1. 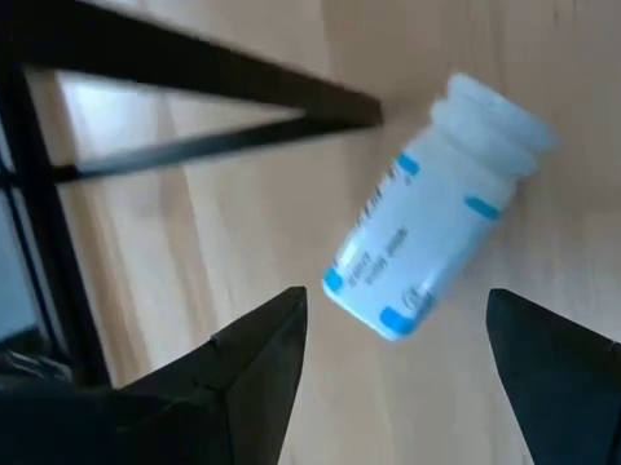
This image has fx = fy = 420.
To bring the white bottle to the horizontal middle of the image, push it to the left.
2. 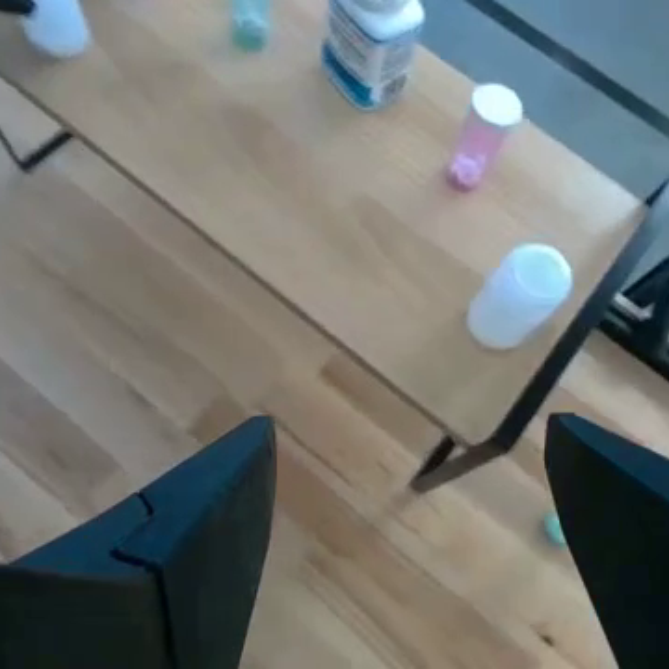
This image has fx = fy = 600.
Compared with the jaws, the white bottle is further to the right in the image.
